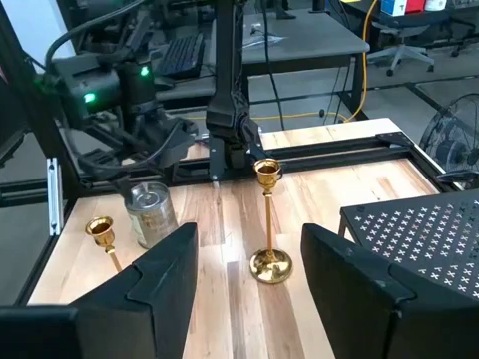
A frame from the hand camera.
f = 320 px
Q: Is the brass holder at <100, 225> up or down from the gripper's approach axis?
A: The gripper should go down.
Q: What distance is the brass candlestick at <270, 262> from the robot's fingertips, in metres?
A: The gap is 0.413 m.
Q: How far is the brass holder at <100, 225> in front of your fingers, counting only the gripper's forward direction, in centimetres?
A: That'd be 24.9 cm.
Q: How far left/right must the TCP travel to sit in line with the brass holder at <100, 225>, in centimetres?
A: Just about 16.3 cm to the left.
